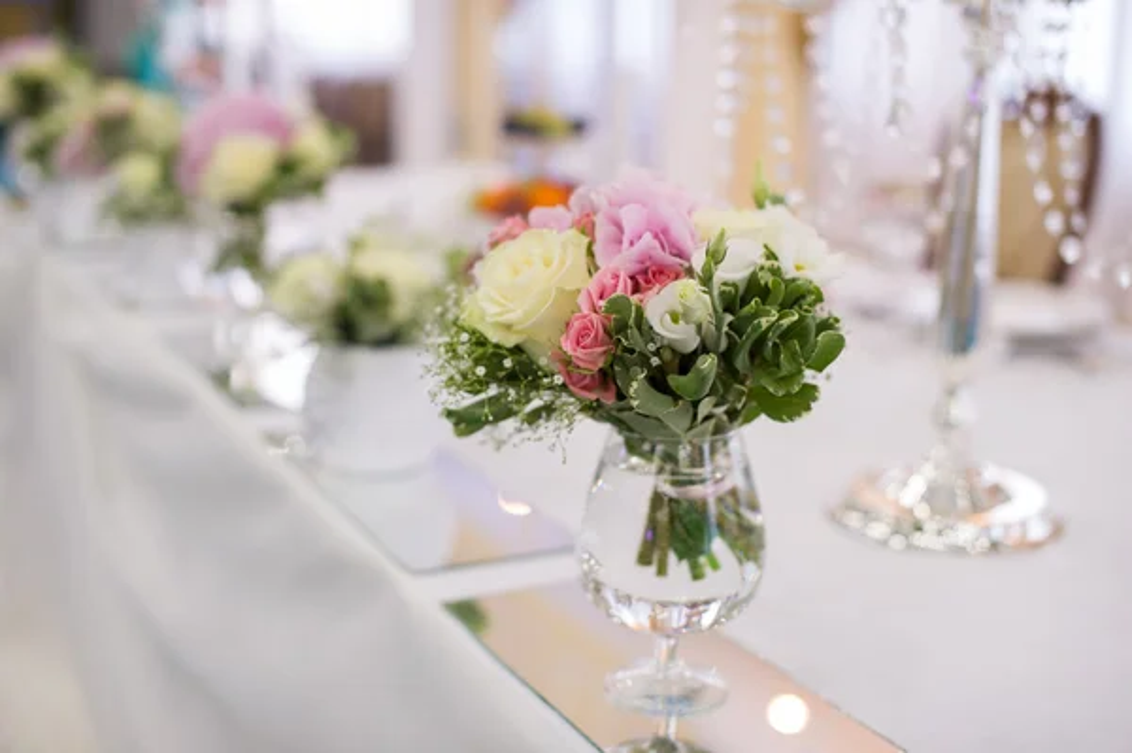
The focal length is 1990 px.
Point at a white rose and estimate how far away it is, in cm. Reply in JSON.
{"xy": [774, 236], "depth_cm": 90.0}
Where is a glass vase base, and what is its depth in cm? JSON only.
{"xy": [949, 510], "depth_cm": 119.3}
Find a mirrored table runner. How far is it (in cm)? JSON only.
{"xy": [444, 516], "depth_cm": 119.3}
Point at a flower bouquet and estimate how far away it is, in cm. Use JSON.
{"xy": [657, 384], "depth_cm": 89.7}
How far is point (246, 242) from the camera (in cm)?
158.5
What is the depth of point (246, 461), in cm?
130.4
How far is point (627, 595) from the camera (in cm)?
94.0
